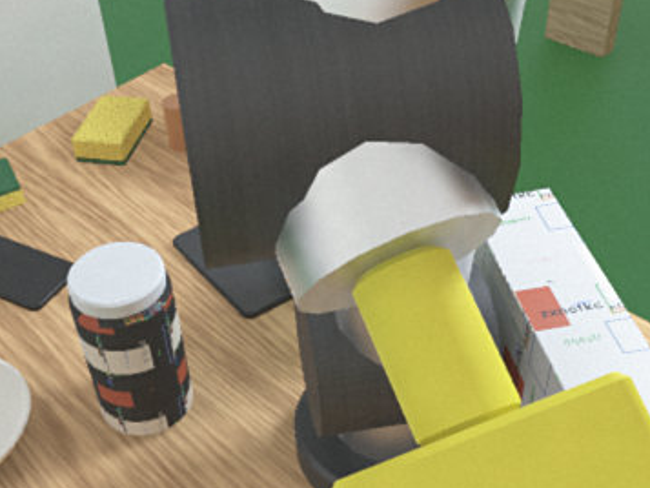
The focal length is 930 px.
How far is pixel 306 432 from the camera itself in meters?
0.692

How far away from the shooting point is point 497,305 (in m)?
0.655

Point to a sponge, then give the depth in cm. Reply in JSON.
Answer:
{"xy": [111, 130], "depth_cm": 103.2}

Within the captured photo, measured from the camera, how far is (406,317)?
0.342 meters

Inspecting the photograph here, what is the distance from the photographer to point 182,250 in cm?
90.3

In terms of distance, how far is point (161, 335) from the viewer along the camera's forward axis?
67.7cm

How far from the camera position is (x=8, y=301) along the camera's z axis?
86.3cm

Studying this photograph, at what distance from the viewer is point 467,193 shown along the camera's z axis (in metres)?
0.343

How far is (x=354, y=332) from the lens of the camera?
0.586 metres

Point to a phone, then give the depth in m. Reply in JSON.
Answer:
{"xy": [6, 268], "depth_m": 0.892}

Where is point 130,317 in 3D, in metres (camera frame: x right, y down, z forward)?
(-0.139, 0.052, 0.654)
